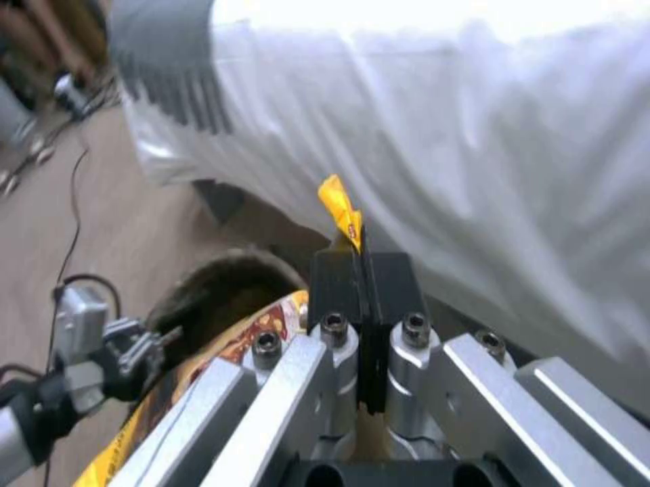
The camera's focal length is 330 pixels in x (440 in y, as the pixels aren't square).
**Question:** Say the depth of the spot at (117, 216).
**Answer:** 4.5 feet

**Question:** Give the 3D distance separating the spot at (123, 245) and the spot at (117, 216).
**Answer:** 0.6 feet

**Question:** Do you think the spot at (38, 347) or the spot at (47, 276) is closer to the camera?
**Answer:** the spot at (38, 347)

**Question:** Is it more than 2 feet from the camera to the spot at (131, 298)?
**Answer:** yes

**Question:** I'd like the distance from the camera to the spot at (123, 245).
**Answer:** 4.1 feet

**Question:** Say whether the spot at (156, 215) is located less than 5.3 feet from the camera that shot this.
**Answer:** yes

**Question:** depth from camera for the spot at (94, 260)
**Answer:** 4.1 feet

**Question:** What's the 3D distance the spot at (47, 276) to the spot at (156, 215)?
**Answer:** 1.7 feet

